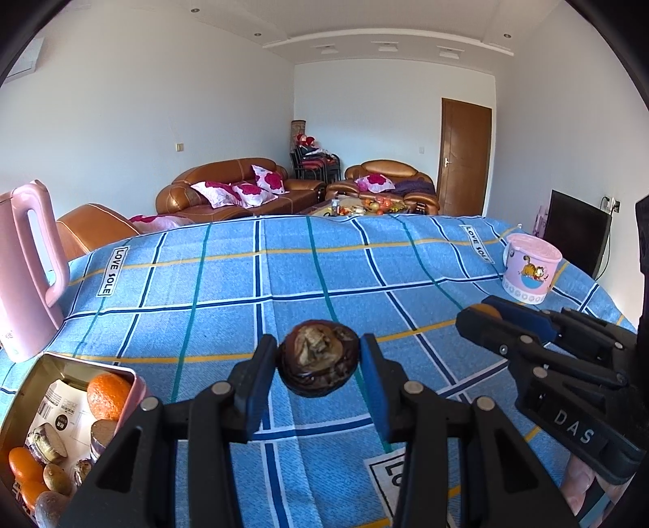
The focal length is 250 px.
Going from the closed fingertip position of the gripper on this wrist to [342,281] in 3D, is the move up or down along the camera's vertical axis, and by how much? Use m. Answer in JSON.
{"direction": "up", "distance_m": 0.031}

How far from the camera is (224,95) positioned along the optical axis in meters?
2.353

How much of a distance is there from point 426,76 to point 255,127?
2.903 meters

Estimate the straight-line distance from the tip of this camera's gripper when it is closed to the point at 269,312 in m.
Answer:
0.136

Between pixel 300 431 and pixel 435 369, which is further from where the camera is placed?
pixel 435 369

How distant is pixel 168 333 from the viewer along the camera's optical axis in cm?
22.3

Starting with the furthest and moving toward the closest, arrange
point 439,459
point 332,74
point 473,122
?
point 332,74
point 473,122
point 439,459

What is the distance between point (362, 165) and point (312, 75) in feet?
6.665

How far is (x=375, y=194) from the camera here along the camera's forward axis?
110.90 inches

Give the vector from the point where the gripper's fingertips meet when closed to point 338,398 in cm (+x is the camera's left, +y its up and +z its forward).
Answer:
(-1.6, -5.7, 4.2)

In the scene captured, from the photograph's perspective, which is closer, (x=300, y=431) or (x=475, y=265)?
(x=300, y=431)

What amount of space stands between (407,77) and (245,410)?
4.599m

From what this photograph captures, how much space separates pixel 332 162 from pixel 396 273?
150.10 inches

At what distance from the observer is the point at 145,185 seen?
1.848 meters

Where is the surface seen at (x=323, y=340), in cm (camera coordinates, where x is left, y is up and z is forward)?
(-0.3, -2.8, 10.9)

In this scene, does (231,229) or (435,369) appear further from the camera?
(231,229)

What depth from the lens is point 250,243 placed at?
0.334 m

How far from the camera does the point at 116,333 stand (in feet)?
0.690

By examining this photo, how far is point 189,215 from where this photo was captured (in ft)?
5.927

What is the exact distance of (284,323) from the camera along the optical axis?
0.246 m

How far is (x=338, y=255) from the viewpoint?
339 millimetres

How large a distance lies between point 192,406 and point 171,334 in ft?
0.640

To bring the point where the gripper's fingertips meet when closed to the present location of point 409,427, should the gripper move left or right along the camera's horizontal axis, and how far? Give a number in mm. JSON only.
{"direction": "right", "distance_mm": 29}

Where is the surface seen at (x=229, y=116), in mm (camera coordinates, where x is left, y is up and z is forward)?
(1129, 2076, 2560)

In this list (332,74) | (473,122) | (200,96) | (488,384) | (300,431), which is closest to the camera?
(300,431)

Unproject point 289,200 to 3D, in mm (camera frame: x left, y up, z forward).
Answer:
(305, 854, 2642)

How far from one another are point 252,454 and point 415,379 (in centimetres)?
14.0
